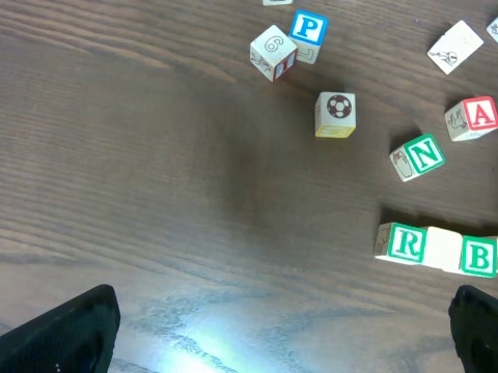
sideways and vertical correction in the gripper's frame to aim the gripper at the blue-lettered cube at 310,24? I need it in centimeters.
Right 2.6 cm, up 7.1 cm
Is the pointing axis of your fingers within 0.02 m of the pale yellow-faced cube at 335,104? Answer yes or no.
No
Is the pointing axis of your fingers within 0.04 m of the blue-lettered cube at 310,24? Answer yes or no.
No
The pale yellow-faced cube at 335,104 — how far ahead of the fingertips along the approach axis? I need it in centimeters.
About 21.5 cm
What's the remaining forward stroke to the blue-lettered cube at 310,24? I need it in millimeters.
About 258 mm
